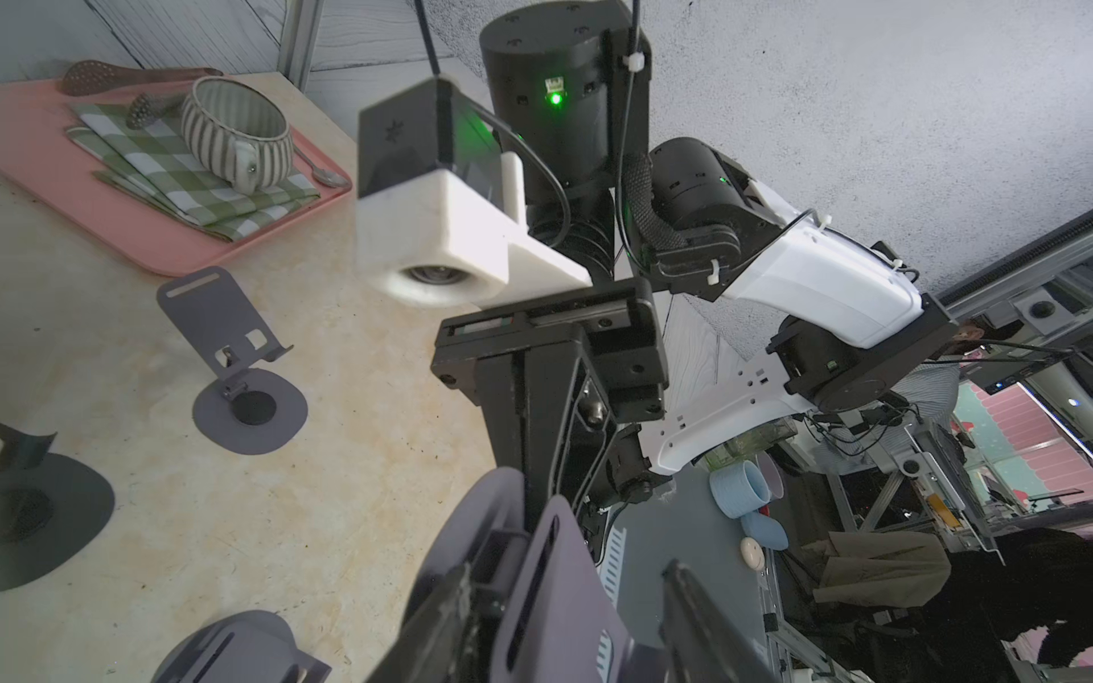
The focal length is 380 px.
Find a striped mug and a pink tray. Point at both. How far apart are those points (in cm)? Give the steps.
Striped mug: at (237, 134), depth ≈ 40.3 cm
Pink tray: at (180, 250), depth ≈ 39.4 cm
Offset across the image ≈ 12.8 cm
Depth offset = 40.3 - 39.4 = 0.9 cm
Total distance = √(offset across the image² + depth offset²) = √(12.8² + 0.9²) = 12.8 cm
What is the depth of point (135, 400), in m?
0.322
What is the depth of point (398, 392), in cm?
48.0
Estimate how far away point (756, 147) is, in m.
0.550
